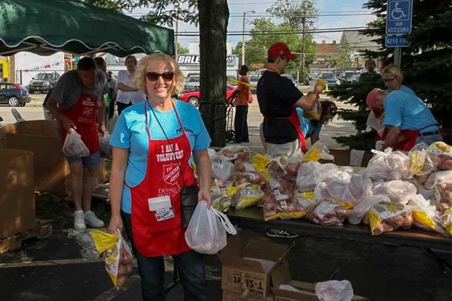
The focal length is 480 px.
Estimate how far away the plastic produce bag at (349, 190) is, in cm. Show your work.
Opposite edges: (326, 187), (372, 187)
Physical size ≈ 30.0 cm
Apparent size = 372 - 326 = 46 px
Depth = focal length * physical size / apparent size = 480 * 30.0 / 46 = 313.0 cm
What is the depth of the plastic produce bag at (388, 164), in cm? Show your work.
Opposite edges: (367, 164), (410, 164)
Physical size ≈ 28.8 cm
Apparent size = 410 - 367 = 43 px
Depth = focal length * physical size / apparent size = 480 * 28.8 / 43 = 321.5 cm
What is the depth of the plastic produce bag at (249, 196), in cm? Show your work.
Opposite edges: (231, 202), (263, 192)
Physical size ≈ 24.2 cm
Apparent size = sqrt((263 - 231)^2 + (202 - 192)^2) = 34 px
Depth = focal length * physical size / apparent size = 480 * 24.2 / 34 = 341.6 cm
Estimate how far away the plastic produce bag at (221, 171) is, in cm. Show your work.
Opposite edges: (211, 170), (233, 170)
Physical size ≈ 16.4 cm
Apparent size = 233 - 211 = 22 px
Depth = focal length * physical size / apparent size = 480 * 16.4 / 22 = 357.8 cm
